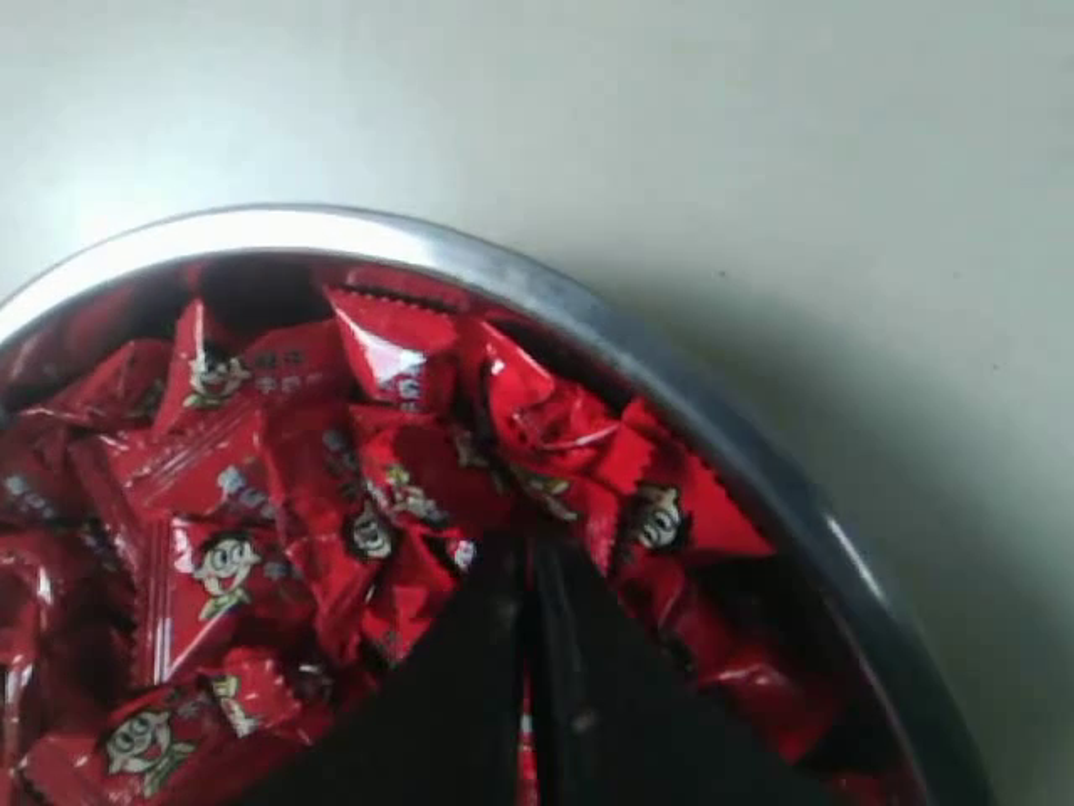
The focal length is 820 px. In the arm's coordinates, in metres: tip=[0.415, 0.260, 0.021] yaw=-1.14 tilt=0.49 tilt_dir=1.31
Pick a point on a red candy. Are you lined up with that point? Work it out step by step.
Red candy: pixel (400, 345)
Spot straight below the gripper: (604, 529)
Offset right in the picture ~ -0.034 m
Offset up in the picture ~ 0.034 m
Picture right, in the arm's axes = (cos(yaw), sin(yaw)) = (cos(-1.14), sin(-1.14)) = (0.418, -0.909)
Picture up, in the arm's axes = (-sin(yaw), cos(yaw)) = (0.909, 0.418)
Move = offset right * picture right + offset up * picture up = -0.034 * (0.418, -0.909) + 0.034 * (0.909, 0.418) = (0.017, 0.045) m
Goal = tip + move = (0.415, 0.260) + (0.017, 0.045) = (0.432, 0.305) m
Length of the move = sqrt(0.017**2 + 0.045**2) = 0.048 m
Lined up (within 0.02 m)? 0.048 >= 0.02, so no
